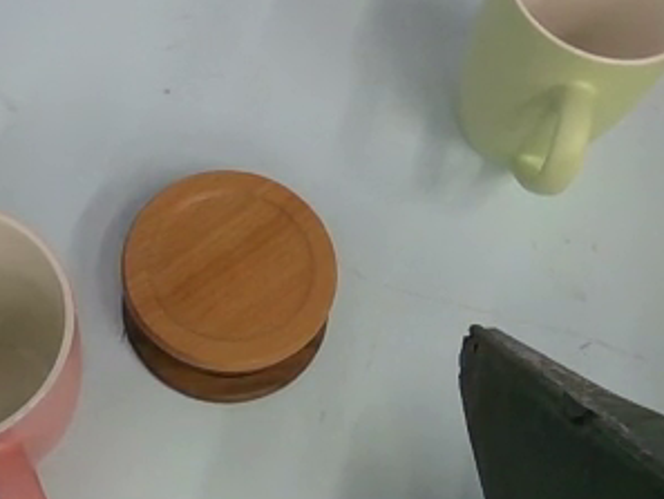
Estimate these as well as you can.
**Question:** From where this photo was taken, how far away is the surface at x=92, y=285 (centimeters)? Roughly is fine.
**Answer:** 38 cm

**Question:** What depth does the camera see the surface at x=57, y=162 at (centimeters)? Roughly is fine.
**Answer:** 40 cm

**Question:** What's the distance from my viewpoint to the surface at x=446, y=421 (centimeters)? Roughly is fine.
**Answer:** 38 cm

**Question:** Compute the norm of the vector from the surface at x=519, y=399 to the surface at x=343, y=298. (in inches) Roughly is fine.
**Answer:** 11 in

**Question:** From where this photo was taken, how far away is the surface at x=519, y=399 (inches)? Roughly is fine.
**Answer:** 5 in

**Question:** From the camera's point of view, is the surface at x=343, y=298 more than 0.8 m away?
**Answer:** no

